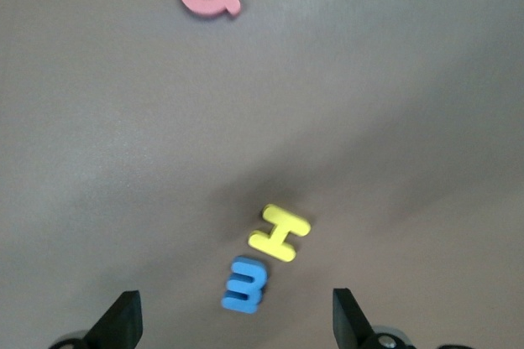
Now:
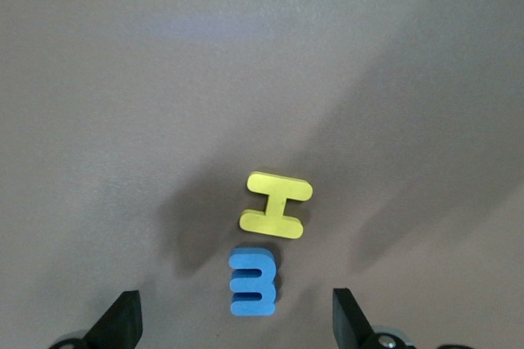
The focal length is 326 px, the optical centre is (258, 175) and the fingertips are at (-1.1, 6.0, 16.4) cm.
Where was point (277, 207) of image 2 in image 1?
[280, 235]
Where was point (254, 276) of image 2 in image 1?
[247, 282]
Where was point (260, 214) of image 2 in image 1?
[266, 237]
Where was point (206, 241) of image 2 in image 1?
[217, 245]
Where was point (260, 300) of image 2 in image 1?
[247, 301]
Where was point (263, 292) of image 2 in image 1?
[251, 295]
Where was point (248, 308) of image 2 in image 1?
[235, 304]
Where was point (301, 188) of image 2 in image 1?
[303, 226]
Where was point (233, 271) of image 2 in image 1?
[232, 273]
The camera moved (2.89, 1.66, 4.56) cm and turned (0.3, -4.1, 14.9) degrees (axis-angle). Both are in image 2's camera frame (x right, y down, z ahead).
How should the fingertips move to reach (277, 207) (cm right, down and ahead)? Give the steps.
Same point in image 1: (280, 235)
Lens distortion: small
With the camera's turn undone = (280, 235) rotated by (-0.3, 4.1, -14.9) degrees = (318, 227)
Shift in x = 318 - 277 = 41 px
Pixels from centre = 318 - 258 = 60 px
Depth = (focal length × move right - pixels from centre × move ahead) / shift = (326 × 2.89 - 60 × 4.56) / 41 = (942.14 - 273.6) / 41 = 668.54 / 41 = 16.3 cm
Right of the camera = (x - centre x) × depth / focal length = (277 - 258) × 16.3 / 326 = 0.9 cm
Down from the camera = (y - centre y) × depth / focal length = (207 - 175) × 16.3 / 326 = 1.6 cm
From the fingertips = (right, down, depth) - fingertips = (0.9, 1.6, 16.3) - (-1.1, 6.0, 16.4) = (2.0, -4.4, -0.1) cm
Would the fingertips close on that exact spot? no
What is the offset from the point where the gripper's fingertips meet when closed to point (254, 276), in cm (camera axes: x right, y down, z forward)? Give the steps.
Same point in image 1: (247, 282)
Lens distortion: small
With the camera's turn undone = (247, 282) rotated by (-0.3, 4.1, -14.9) degrees = (298, 280)
Shift in x = 298 - 254 = 44 px
Pixels from centre = 298 - 258 = 40 px
Depth = (focal length × move right - pixels from centre × move ahead) / shift = (326 × 2.89 - 40 × 4.56) / 44 = (942.14 - 182.4) / 44 = 759.74 / 44 = 17.3 cm
Right of the camera = (x - centre x) × depth / focal length = (254 - 258) × 17.3 / 326 = -0.2 cm
Down from the camera = (y - centre y) × depth / focal length = (276 - 175) × 17.3 / 326 = 5.4 cm
From the fingertips = (right, down, depth) - fingertips = (-0.2, 5.4, 17.3) - (-1.1, 6.0, 16.4) = (0.9, -0.6, 0.9) cm
Would the fingertips close on that exact spot? maybe
